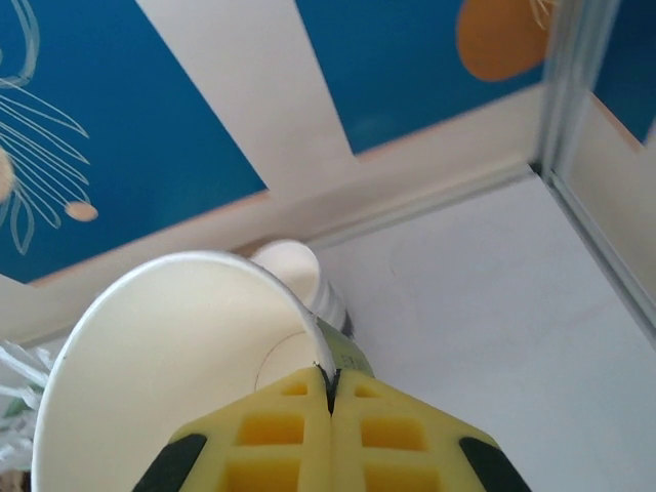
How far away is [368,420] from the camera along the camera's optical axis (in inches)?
2.76

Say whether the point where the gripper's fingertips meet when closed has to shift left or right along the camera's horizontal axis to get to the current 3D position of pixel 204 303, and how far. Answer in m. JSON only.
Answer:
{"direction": "left", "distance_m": 0.040}

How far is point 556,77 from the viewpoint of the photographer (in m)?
0.48

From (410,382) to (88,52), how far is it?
0.49 metres

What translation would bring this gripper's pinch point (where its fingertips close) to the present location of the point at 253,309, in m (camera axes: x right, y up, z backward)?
(-0.026, 0.012, -0.045)

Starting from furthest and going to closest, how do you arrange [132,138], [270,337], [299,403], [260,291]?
[132,138], [270,337], [260,291], [299,403]

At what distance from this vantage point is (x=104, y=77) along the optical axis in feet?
1.26

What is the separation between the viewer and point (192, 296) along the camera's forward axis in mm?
125

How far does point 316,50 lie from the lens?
404 mm

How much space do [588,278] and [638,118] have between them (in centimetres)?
18.9

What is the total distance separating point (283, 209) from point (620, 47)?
43.3 centimetres

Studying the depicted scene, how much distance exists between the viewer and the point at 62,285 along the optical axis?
2.095ft

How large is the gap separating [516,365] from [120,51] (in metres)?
0.53

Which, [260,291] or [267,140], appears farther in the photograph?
[267,140]

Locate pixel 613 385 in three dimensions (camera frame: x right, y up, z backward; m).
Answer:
(0.310, -0.151, -0.430)

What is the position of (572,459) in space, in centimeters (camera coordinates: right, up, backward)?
(25.4, -22.0, -41.0)

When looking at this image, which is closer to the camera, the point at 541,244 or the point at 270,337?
the point at 270,337

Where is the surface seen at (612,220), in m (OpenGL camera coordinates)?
(0.367, 0.032, -0.511)

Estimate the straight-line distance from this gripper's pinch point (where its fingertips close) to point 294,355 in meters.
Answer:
0.07

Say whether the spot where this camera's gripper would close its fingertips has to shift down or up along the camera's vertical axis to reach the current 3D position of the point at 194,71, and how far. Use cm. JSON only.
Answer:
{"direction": "up", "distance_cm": 20.7}

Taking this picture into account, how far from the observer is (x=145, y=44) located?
36.7 centimetres

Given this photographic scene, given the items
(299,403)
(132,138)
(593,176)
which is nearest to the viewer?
(299,403)

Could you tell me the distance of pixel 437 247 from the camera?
1.889ft

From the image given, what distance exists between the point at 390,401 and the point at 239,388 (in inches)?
3.88

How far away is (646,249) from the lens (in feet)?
1.52

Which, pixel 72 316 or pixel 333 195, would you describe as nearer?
pixel 333 195

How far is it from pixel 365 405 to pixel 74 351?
0.278 feet
